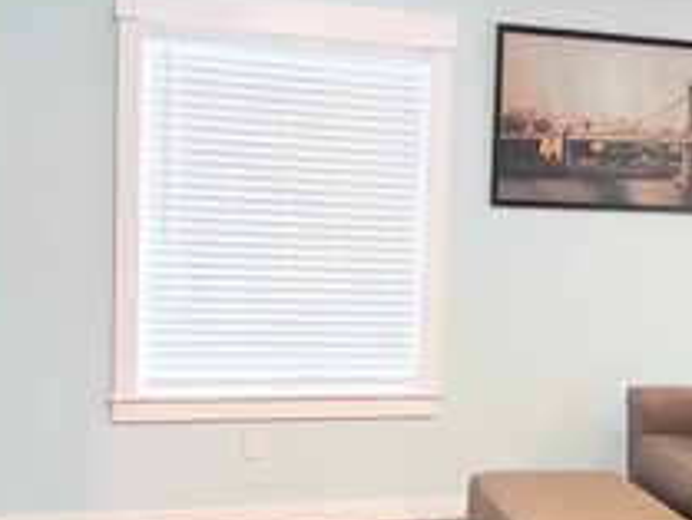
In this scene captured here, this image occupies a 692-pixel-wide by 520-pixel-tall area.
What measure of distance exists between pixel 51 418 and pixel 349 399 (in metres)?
1.16

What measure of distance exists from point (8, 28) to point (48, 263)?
88cm

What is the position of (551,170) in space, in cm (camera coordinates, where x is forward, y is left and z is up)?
(386, -91, 39)

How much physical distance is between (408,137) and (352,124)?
0.80 ft

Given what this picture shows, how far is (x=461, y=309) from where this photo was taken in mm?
3843

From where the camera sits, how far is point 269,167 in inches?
145

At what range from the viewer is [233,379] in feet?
12.2

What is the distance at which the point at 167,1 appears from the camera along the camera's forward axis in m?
3.52

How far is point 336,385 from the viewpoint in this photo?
12.4 ft

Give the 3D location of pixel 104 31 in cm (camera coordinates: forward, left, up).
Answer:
(353, 89, 86)

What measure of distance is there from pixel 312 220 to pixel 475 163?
2.41 ft

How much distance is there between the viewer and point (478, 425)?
3873 mm

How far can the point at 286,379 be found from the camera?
3745 mm

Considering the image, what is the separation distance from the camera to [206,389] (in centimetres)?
368

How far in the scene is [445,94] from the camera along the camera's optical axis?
3.75 meters

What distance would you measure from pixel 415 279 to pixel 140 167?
1.19 metres

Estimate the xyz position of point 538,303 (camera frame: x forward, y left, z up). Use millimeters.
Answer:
(3898, -860, -192)

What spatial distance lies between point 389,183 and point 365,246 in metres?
0.28
